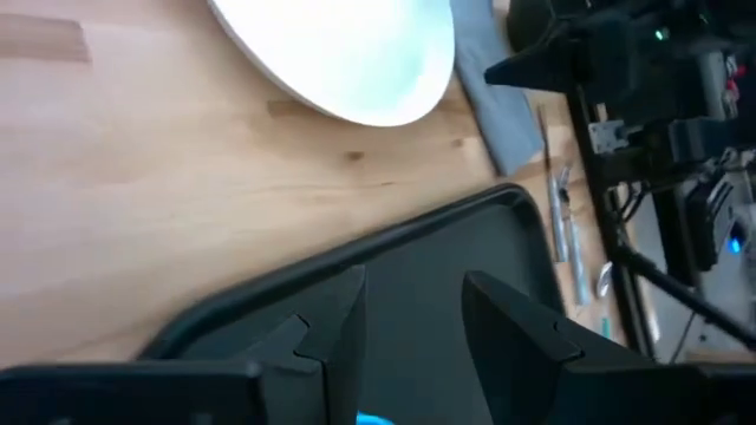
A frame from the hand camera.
* **the grey napkin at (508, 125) target offset from the gripper tips:** 5.7 in right, 0.0 in up, 15.1 in forward
* **the white plate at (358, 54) offset from fingertips:** 1.2 in left, 2.9 in up, 10.6 in forward
